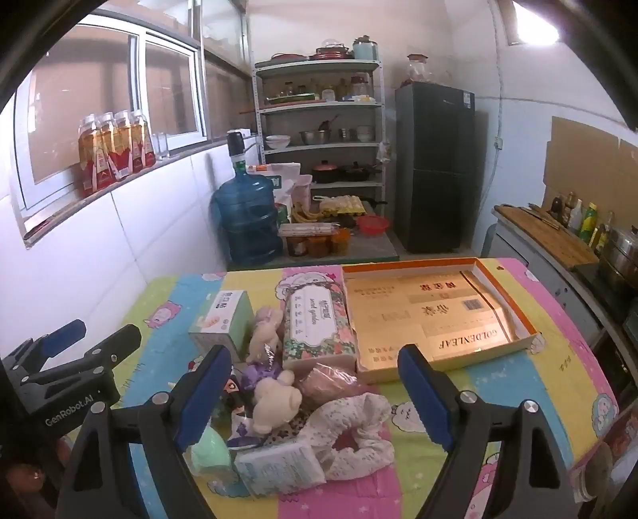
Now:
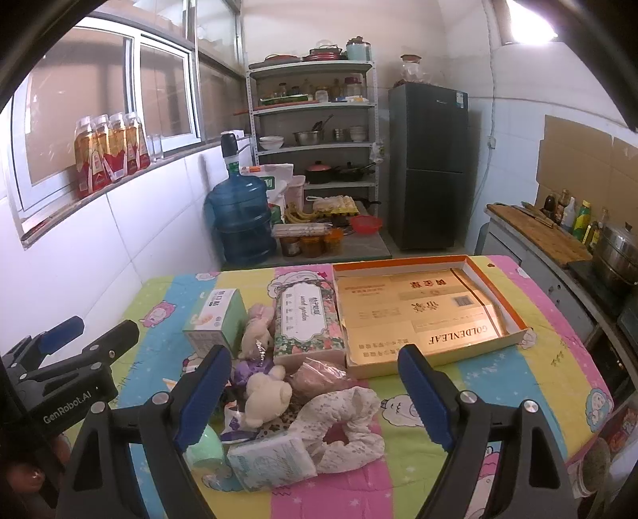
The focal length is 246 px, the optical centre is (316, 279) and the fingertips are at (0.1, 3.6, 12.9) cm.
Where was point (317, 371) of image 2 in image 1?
[328, 377]
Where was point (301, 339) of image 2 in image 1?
[311, 344]
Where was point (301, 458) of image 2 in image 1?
[310, 466]
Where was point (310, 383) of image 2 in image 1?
[320, 389]
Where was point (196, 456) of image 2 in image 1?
[203, 463]
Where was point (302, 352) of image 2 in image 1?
[312, 357]
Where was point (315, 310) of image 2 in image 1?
[325, 313]
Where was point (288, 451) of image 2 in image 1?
[297, 458]
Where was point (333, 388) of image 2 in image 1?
[344, 394]
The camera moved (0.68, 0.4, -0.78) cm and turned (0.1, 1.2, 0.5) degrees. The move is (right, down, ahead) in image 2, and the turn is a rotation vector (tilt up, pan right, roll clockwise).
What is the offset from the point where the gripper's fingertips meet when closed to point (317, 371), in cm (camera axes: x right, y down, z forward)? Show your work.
Match in image 1: (328, 377)
Lens distortion: small
With the camera's turn undone = (328, 377) rotated by (-0.1, -1.2, -0.5) degrees = (324, 377)
Disparity in x = 324 - 317 = 7 px, too small to triangulate
Depth by eye ~ 24.6 cm
Right of the camera ~ 0.2 cm
Down from the camera ~ 9.8 cm
Offset = (right, down, depth) - fingertips = (0.2, 9.8, 24.6) - (0.1, 3.6, 12.9) = (0.1, 6.2, 11.7) cm
If I closed now, would that point be between the fingertips? no
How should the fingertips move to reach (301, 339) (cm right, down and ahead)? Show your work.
Match in image 1: (311, 344)
Lens distortion: small
With the camera's turn undone = (311, 344) rotated by (-0.1, -1.2, -0.5) degrees = (306, 345)
Disparity in y = 345 - 339 = 6 px, too small to triangulate
Depth by eye ~ 28.7 cm
Right of the camera ~ -1.8 cm
Down from the camera ~ 7.3 cm
Offset = (right, down, depth) - fingertips = (-1.8, 7.3, 28.7) - (0.1, 3.6, 12.9) = (-1.9, 3.7, 15.8) cm
If I closed now, would that point be between the fingertips? no
